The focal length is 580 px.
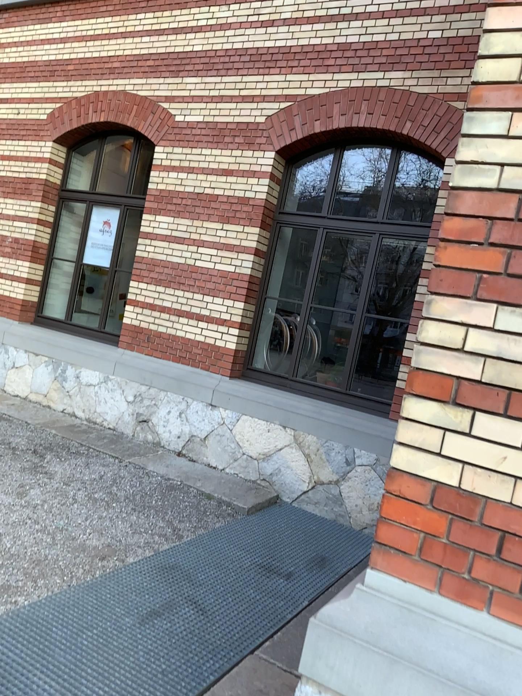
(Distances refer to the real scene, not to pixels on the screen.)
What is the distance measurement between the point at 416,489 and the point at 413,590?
0.26 m

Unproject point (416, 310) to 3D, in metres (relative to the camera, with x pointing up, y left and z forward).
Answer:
(0.08, -0.43, 1.60)

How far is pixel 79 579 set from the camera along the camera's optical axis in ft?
10.7

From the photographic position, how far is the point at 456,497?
149 cm

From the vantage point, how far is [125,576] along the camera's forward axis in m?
3.38

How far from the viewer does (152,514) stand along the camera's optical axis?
4391 millimetres

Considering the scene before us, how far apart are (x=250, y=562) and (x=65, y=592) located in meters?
1.29

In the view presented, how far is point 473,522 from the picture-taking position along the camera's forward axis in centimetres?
147

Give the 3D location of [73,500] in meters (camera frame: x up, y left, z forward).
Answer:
(-1.20, 1.40, 4.33)

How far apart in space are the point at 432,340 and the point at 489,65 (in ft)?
2.47

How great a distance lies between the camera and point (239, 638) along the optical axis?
295 centimetres

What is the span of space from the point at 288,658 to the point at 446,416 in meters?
1.90

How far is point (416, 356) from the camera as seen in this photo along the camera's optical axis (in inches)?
61.7

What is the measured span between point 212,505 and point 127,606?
1770 millimetres

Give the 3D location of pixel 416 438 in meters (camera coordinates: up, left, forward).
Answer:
(-0.26, -0.42, 1.56)

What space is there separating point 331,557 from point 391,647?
2.90m

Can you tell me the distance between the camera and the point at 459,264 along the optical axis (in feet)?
5.01

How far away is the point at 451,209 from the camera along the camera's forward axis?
60.7 inches
